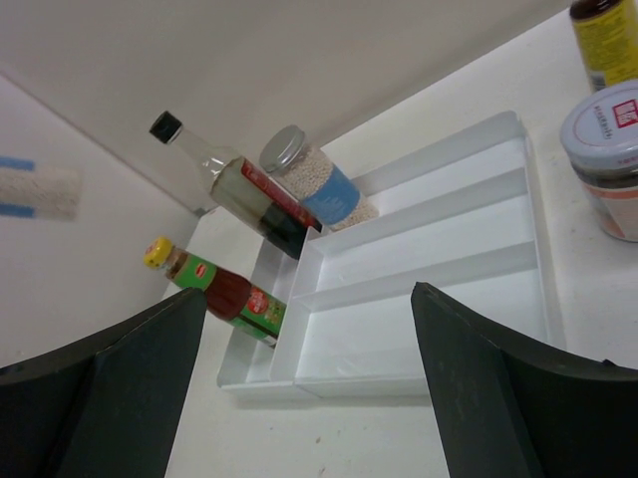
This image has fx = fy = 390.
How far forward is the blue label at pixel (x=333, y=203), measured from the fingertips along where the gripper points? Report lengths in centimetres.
23.3 cm.
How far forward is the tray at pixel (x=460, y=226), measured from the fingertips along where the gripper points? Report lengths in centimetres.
18.0 cm.
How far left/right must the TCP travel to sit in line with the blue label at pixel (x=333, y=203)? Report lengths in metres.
Right 0.020 m.
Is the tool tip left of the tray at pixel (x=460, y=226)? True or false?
True.
